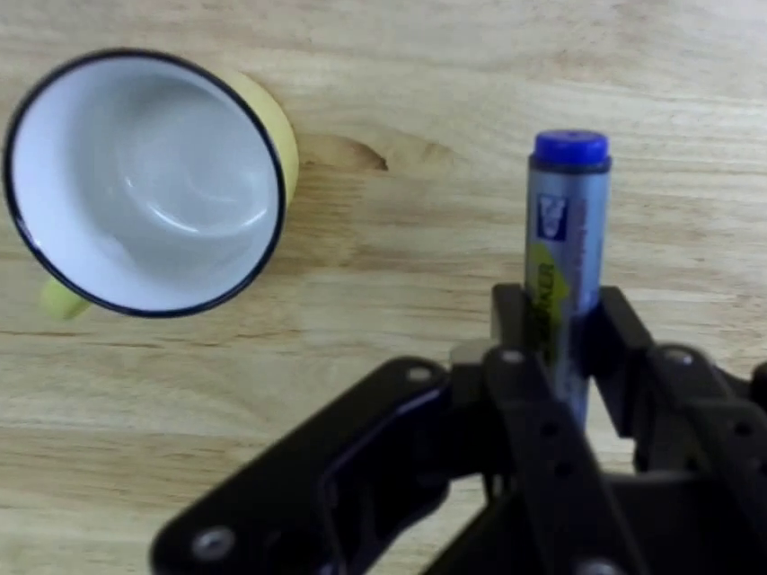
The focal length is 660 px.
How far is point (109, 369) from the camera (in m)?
0.346
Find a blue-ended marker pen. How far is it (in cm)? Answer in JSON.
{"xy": [566, 266], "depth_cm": 15.4}
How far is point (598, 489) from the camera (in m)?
0.085
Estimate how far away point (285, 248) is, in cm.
33.4
